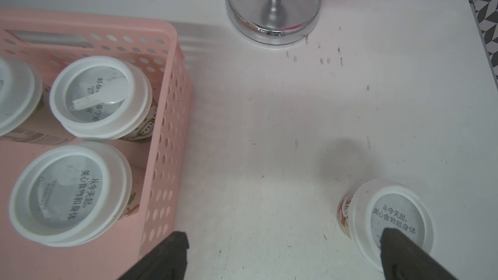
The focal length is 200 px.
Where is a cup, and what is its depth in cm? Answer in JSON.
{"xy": [391, 214], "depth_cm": 18.0}
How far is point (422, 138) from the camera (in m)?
0.28
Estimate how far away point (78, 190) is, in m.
0.16
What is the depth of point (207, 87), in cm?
26.8
